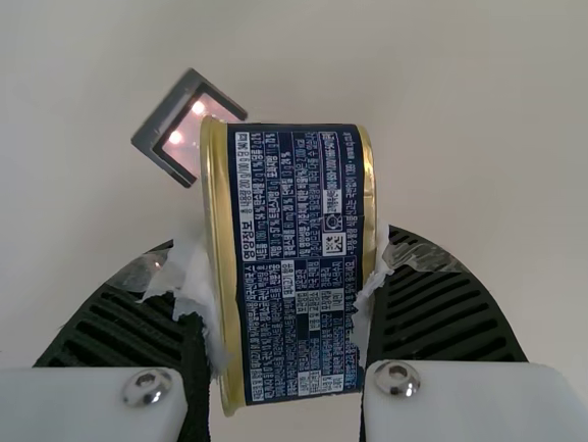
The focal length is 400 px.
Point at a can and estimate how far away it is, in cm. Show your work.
Pixel: (290, 187)
Opposite edges: (283, 125), (307, 397)
Apparent size = sqrt((307 - 283)**2 + (397 - 125)**2) = 273 px
Actual size ~ 7.9 cm
Depth = focal length * actual size / apparent size = 400 * 7.9 / 273 = 11.6 cm
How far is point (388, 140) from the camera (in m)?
0.251
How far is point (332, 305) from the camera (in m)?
0.114
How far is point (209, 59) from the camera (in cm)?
25.8
